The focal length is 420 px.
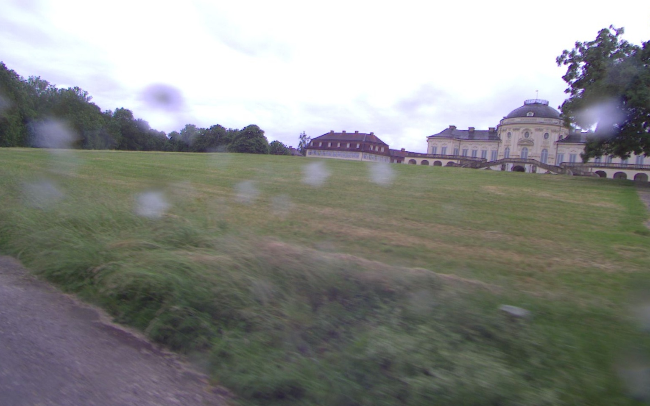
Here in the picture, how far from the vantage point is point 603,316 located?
430cm

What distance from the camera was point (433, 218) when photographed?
11.4 meters

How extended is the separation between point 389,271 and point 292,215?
20.4ft

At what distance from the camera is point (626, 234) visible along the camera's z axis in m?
10.8

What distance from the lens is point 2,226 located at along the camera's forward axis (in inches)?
320

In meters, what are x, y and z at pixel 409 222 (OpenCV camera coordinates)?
(2.17, 0.48, 10.64)

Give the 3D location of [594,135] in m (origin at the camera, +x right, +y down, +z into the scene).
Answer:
(21.40, -5.14, 32.44)

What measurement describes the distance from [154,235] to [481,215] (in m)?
9.70

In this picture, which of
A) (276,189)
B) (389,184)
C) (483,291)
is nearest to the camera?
(483,291)

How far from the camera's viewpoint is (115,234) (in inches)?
255

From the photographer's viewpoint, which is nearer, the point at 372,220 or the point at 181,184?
the point at 372,220

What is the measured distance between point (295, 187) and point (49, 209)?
10.6 m

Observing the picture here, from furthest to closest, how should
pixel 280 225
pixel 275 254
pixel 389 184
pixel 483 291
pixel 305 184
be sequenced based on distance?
pixel 389 184, pixel 305 184, pixel 280 225, pixel 275 254, pixel 483 291

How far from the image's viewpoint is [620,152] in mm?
36036

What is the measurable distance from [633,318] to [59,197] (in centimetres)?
955

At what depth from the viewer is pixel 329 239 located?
319 inches

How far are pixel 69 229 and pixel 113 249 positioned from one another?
0.88 metres

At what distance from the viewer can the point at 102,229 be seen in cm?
701

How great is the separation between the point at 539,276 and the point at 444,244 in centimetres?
226

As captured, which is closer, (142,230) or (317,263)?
(317,263)

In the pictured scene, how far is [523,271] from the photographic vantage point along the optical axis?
6.61 meters

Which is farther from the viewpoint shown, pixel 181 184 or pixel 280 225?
pixel 181 184

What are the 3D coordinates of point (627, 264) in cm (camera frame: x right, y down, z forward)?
(563, 110, 759)
